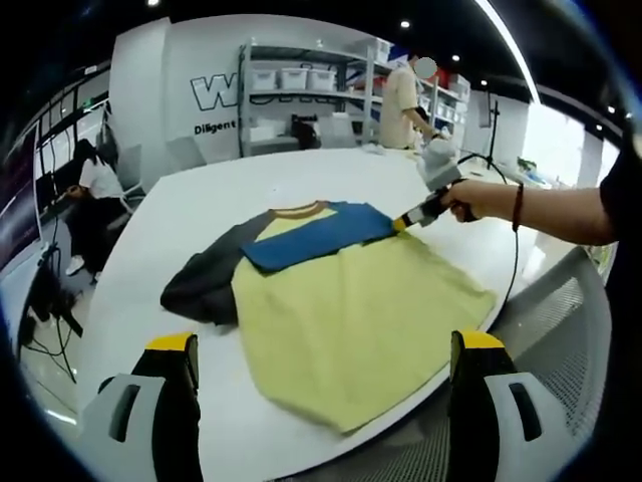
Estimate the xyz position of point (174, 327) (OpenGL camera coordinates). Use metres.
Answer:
(-0.198, -0.114, -0.209)

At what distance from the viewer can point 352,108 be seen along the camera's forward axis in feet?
9.216

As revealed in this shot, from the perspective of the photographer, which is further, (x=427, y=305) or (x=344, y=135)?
(x=344, y=135)

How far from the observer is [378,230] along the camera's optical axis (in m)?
0.404

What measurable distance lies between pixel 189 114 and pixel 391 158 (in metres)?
2.333

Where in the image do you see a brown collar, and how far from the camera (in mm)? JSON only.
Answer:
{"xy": [301, 210], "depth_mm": 469}

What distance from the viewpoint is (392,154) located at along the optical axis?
1.227 metres

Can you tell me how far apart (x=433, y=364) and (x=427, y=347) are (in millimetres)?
23

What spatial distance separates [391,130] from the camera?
148.2 cm

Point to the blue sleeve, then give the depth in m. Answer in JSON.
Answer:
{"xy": [311, 236], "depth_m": 0.380}

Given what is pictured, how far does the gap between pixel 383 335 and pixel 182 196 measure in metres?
0.697

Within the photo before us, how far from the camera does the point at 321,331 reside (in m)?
0.226

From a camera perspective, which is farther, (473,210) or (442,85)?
(442,85)

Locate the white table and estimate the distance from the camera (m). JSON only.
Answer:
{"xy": [201, 201], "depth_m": 0.539}

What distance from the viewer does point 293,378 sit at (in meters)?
0.178

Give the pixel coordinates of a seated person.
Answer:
(95, 186)

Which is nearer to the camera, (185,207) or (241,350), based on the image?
(241,350)

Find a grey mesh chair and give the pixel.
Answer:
[562,331]

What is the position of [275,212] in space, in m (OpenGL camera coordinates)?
(-0.111, 0.062, -0.457)

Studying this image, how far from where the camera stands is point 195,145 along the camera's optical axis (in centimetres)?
169.4

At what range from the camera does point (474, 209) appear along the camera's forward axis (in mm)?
269

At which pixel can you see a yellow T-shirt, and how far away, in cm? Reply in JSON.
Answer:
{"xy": [351, 331], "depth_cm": 22.9}

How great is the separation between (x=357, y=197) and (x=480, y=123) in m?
2.256
